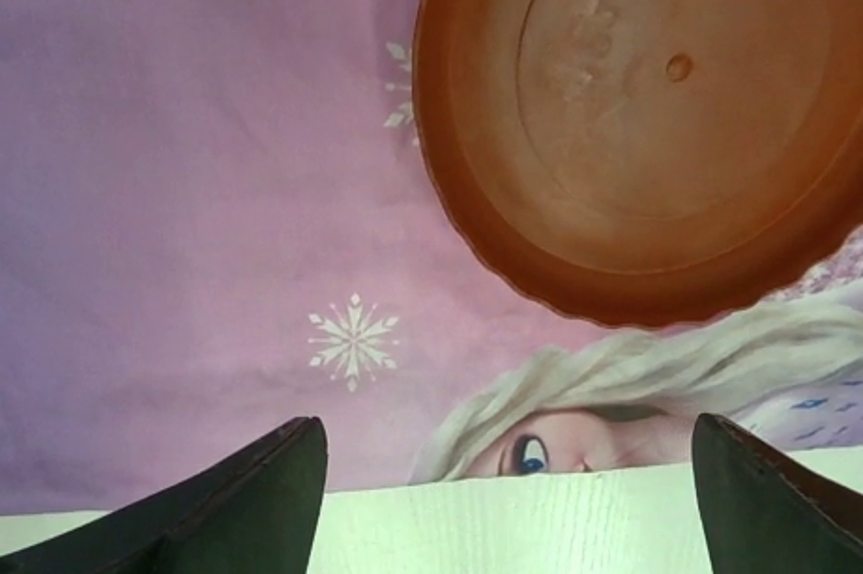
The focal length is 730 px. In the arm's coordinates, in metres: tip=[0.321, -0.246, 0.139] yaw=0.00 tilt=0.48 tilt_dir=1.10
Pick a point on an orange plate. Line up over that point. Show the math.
Orange plate: pixel (676, 85)
Spot straight below the gripper: (434, 253)
Gap right in the picture ≈ 0.080 m
Gap up in the picture ≈ 0.053 m
Picture right, in the arm's axes = (cos(yaw), sin(yaw)) = (cos(0.00), sin(0.00)) = (1.000, 0.000)
Picture up, in the arm's axes = (-sin(yaw), cos(yaw)) = (0.000, 1.000)
Move = gap right × picture right + gap up × picture up = 0.080 × (1.000, 0.000) + 0.053 × (0.000, 1.000) = (0.080, 0.053) m
Goal = tip + move = (0.321, -0.246) + (0.080, 0.053) = (0.401, -0.193) m
Length of the move = √(0.080² + 0.053²) = 0.096 m
Lined up before the move (within 0.02 m)? 0.096 ≥ 0.02, so no
